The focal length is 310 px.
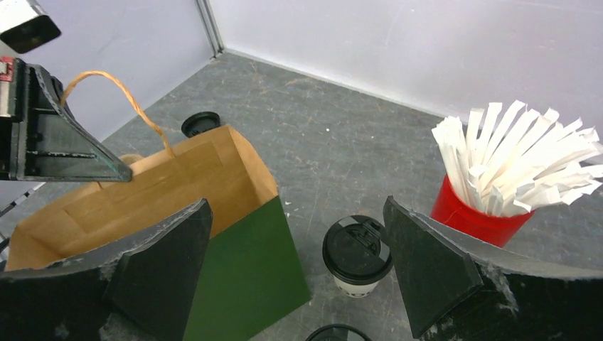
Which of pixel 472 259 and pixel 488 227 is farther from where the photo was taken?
pixel 488 227

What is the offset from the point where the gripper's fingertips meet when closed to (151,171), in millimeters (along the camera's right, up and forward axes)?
(-149, 17, 160)

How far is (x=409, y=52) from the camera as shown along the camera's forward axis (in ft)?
2.095

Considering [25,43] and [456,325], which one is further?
[25,43]

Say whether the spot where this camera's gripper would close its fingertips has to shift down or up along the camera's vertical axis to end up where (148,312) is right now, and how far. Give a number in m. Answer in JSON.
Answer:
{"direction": "down", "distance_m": 0.024}

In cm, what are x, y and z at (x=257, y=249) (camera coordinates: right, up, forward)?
(-4.1, -7.6, 29.8)

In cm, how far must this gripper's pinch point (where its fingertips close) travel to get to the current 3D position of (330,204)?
41.3

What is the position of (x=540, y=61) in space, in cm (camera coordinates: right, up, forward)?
(40.6, 18.6, 51.3)

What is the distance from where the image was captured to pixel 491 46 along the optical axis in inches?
21.31

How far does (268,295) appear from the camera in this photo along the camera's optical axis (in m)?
0.372

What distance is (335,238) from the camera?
38.7 centimetres

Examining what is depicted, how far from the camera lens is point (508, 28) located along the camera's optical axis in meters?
0.510

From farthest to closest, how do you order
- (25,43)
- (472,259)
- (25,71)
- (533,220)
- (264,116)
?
1. (264,116)
2. (533,220)
3. (25,43)
4. (25,71)
5. (472,259)

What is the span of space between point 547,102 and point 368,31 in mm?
365

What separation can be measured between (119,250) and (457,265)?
9.2 centimetres

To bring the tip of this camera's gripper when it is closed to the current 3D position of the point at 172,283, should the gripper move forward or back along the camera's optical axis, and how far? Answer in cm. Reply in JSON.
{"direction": "back", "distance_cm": 4.4}

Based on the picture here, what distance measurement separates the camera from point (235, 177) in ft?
1.175

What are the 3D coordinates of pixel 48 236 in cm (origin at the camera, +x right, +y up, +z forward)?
(-23.3, -6.1, 28.2)

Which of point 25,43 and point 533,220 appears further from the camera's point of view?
point 533,220

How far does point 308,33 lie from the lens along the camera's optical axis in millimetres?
759

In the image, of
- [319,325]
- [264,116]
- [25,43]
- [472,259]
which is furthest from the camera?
[264,116]

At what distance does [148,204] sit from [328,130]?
17.10 inches

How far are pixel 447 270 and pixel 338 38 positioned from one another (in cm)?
71.7

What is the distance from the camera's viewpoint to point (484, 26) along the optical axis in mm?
528

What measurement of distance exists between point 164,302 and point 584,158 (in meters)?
0.405

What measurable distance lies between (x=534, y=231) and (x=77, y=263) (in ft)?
1.950

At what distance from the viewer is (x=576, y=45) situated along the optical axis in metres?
0.473
